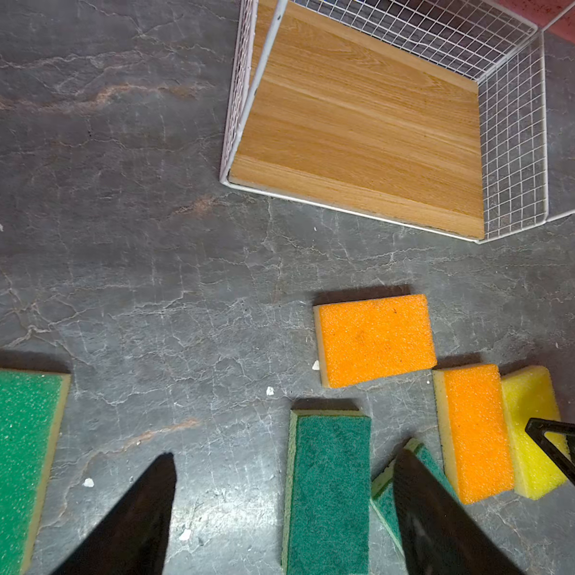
**Question:** Scanning the picture left to right like English text, which would you reach first, the brighter green rectangular sponge near x=382, y=486 or the yellow sponge near x=529, y=400?
**Answer:** the brighter green rectangular sponge

**Question:** Sweeping a ruler's edge top-to-bottom across the picture, which object does it meet first, the brighter green rectangular sponge near x=382, y=486 or the orange sponge near x=372, y=334?
**Answer:** the orange sponge

**Question:** If the image were flipped so that up becomes down, which side of the orange sponge near x=372, y=334 would the yellow sponge near x=529, y=400 be on, right or left?
**Answer:** right

**Question:** If the brighter green rectangular sponge near x=382, y=486 had to be moved to sit on the centre marker, should it go right or left?
**Answer:** left

